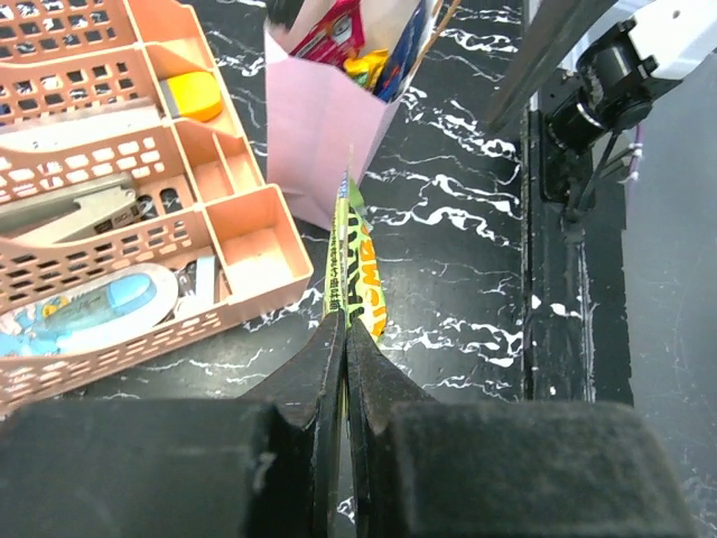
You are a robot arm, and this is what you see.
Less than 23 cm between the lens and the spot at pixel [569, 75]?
No.
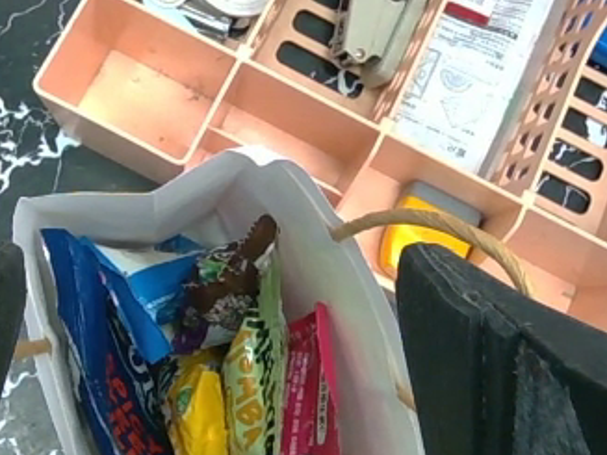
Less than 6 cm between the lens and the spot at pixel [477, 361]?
No.
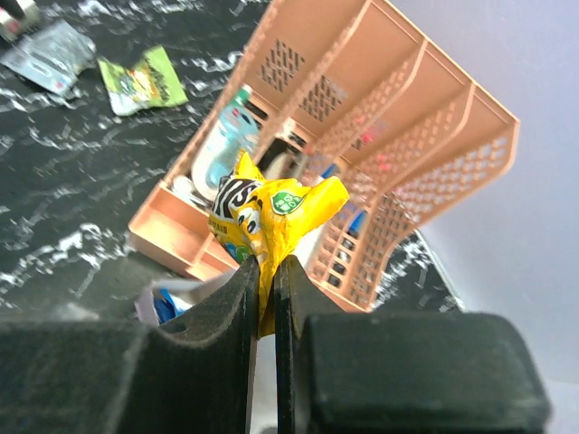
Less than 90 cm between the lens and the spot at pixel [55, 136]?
Yes.
